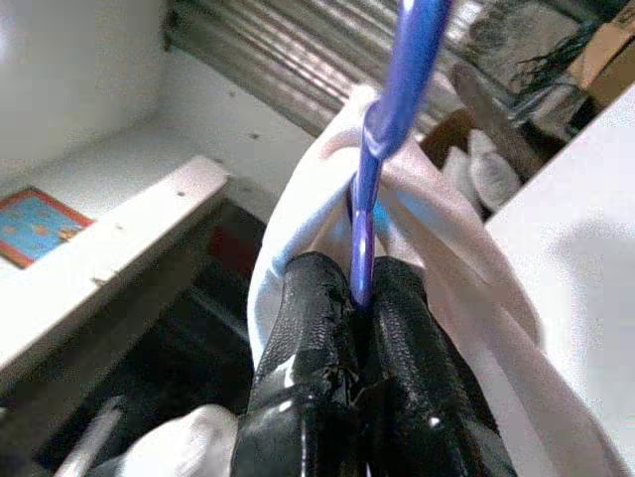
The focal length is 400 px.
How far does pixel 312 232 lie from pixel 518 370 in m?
0.071

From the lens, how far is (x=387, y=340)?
6.6 cm

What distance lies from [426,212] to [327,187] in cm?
2.6

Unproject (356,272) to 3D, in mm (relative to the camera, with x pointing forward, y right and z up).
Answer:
(81, 8, -7)

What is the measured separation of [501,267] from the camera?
0.117 metres

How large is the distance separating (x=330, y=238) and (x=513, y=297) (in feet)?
0.205

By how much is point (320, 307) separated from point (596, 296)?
0.389 meters

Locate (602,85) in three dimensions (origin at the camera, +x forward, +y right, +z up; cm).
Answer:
(109.8, 79.9, 42.3)

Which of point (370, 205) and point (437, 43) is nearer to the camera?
point (437, 43)

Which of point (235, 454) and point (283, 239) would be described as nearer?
point (235, 454)

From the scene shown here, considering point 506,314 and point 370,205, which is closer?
point 370,205

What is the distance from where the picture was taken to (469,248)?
0.114m

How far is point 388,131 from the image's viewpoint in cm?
6.5

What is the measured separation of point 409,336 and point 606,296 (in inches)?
14.72

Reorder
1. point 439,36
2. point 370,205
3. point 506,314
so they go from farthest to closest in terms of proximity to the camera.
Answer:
point 506,314 > point 370,205 > point 439,36

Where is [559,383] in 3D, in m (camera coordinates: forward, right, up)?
(0.114, 0.070, -0.043)

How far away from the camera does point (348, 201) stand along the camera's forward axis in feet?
0.317

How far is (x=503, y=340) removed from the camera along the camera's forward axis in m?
0.112

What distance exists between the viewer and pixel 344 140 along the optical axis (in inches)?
4.75

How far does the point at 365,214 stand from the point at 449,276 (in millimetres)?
42

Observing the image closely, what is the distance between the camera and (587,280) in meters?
0.383

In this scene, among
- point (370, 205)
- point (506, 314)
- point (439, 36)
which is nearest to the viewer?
point (439, 36)

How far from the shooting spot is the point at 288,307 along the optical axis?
2.79 inches
